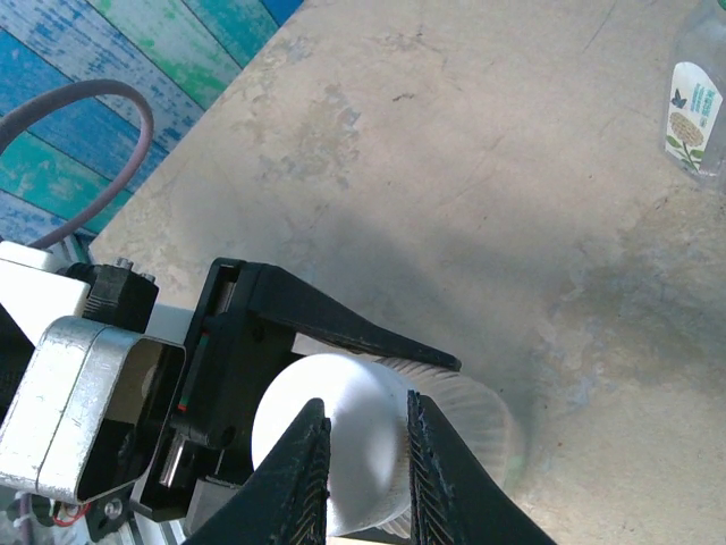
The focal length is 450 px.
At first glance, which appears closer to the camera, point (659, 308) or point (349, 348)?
point (349, 348)

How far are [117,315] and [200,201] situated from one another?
1.353 feet

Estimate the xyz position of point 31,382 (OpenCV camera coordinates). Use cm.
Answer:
(-8.0, 2.7, 10.6)

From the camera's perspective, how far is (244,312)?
0.169 meters

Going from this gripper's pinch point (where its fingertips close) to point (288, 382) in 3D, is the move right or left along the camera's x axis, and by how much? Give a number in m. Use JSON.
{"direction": "left", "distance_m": 0.019}

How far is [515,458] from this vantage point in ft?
0.863

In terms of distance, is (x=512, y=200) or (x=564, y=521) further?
(x=512, y=200)

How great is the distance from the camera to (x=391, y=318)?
1.107 feet

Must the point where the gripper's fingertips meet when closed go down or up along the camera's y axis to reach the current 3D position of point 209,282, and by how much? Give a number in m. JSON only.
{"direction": "up", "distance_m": 0.028}

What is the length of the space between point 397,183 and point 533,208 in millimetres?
118

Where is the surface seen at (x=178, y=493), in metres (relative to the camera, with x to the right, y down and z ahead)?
(-0.069, 0.084, 0.165)

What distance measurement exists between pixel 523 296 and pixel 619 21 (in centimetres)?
23.8

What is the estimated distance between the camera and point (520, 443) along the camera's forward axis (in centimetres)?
26.5

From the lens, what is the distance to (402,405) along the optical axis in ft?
0.324

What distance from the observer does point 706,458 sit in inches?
8.84

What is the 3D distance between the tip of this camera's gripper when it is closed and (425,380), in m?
0.062

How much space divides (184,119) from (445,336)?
0.515m

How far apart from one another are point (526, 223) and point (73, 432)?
292mm

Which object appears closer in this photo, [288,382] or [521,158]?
[288,382]

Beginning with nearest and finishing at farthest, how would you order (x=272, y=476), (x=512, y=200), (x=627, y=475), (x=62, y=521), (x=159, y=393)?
(x=272, y=476) → (x=159, y=393) → (x=627, y=475) → (x=512, y=200) → (x=62, y=521)

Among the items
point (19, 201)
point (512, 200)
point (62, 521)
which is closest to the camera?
point (512, 200)

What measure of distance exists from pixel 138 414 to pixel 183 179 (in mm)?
468

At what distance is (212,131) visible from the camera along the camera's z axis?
551 millimetres

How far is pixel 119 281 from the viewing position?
0.122m

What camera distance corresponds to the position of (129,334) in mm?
113

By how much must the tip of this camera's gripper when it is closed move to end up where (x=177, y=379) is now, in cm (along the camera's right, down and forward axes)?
(-6.2, 0.3, 4.8)

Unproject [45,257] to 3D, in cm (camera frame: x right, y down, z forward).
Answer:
(-8.9, -0.4, 12.4)
